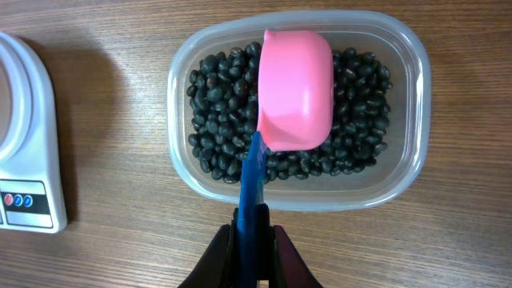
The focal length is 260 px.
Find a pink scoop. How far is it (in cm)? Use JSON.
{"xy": [296, 81], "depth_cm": 13.7}
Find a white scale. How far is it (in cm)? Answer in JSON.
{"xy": [33, 209], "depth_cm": 28.0}
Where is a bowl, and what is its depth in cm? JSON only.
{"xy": [365, 30], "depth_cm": 14.9}
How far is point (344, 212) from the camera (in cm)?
22.7
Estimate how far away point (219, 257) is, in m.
0.069
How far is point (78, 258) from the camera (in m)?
0.298
